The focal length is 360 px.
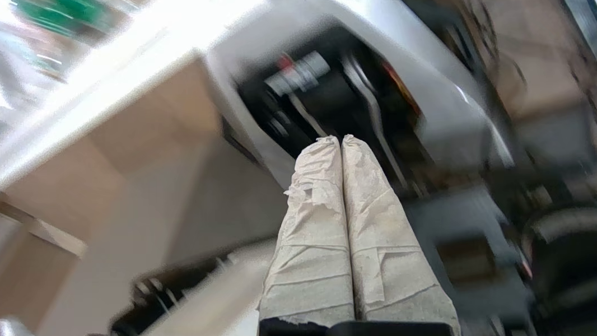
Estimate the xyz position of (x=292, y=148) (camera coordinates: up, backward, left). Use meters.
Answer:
(0.047, -0.867, 0.014)

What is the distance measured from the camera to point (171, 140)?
126.1 cm

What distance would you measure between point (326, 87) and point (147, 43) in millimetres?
468

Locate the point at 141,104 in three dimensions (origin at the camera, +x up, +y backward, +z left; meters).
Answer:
(0.200, -1.151, 0.494)

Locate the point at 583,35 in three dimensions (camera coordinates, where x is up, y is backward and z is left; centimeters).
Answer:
(26.8, -70.5, -57.8)

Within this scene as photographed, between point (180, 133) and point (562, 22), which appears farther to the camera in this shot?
point (180, 133)

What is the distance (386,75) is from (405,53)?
54mm

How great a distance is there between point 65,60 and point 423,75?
0.542m

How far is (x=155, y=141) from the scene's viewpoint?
1273 mm

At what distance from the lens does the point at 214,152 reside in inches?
50.19

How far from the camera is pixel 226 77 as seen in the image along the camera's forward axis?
71.6 cm

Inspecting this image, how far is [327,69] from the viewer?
2.226 feet

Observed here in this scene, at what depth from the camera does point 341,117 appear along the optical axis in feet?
2.530

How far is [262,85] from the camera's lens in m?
0.722

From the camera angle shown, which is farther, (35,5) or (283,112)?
(283,112)

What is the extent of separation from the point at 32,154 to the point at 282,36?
16.12 inches

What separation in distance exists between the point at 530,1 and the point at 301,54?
0.494 meters

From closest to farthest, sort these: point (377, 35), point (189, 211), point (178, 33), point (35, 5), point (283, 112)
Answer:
point (178, 33)
point (35, 5)
point (377, 35)
point (283, 112)
point (189, 211)

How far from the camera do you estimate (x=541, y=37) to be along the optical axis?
73.4 cm

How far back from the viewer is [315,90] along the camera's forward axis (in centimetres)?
72.2

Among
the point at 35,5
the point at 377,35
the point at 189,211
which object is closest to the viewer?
the point at 35,5

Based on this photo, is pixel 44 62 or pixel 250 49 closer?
pixel 44 62

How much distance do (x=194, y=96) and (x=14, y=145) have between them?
679 millimetres
